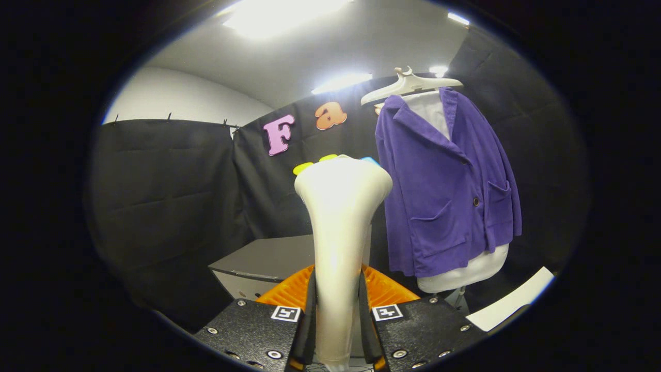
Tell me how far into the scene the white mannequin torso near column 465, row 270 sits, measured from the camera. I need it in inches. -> 12.7 inches
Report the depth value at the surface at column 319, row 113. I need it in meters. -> 1.004 meters
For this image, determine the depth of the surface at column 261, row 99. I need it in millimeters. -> 2217 millimeters
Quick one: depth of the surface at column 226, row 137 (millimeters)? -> 1111 millimeters
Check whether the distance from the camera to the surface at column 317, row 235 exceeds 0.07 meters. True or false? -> true
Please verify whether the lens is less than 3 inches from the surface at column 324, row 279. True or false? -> false
